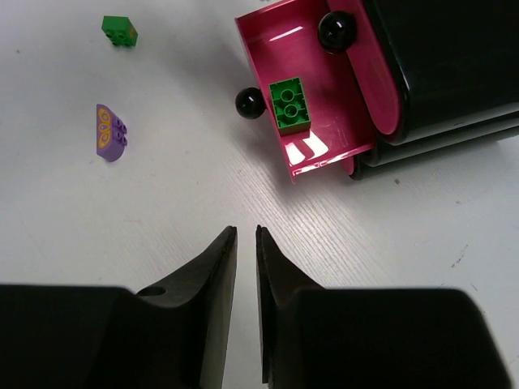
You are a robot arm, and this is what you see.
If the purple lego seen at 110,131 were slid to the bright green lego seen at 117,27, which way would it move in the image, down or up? up
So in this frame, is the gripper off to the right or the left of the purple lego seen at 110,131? right
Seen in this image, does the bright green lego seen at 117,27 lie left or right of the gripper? left
